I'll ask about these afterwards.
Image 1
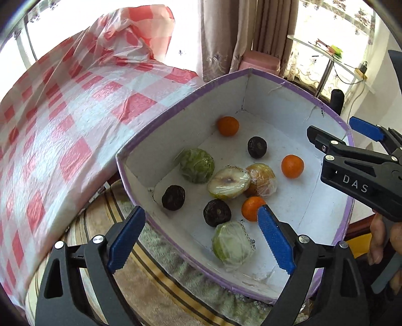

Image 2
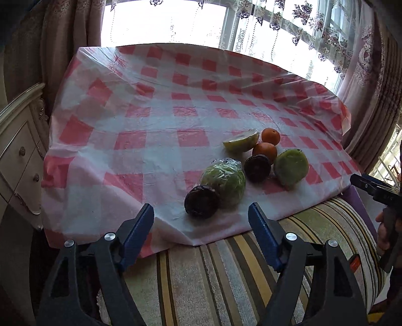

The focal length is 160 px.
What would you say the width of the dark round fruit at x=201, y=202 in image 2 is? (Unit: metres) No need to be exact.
0.04 meters
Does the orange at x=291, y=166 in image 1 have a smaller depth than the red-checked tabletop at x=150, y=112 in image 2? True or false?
True
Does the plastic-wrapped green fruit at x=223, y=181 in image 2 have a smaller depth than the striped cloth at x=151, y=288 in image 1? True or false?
False
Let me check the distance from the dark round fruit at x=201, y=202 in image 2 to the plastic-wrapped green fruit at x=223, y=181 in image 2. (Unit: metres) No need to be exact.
0.04 meters
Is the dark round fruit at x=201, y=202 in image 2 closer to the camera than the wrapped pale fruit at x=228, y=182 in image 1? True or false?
True
